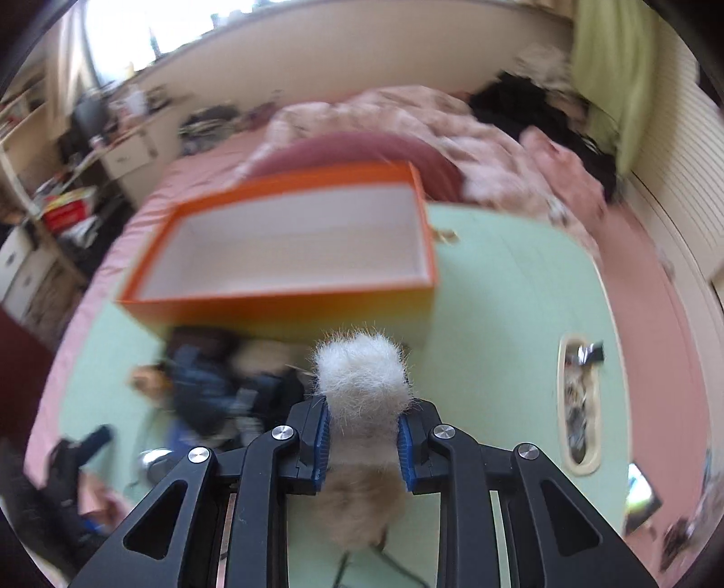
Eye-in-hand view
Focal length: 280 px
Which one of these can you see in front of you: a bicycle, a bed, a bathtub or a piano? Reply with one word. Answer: Bed
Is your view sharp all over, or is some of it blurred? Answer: Some of it is blurred, especially the dark items at the lower left.
which one closer to camera, the orange box at 290,253 or point 345,500? Answer: point 345,500
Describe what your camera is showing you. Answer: My gripper's two jaws are around something fluffy and white above a pale green table that holds an open box and a jumble of dark items, with a messy bed behind it.
what depth is the worktop at 507,281 at Answer: 205 mm
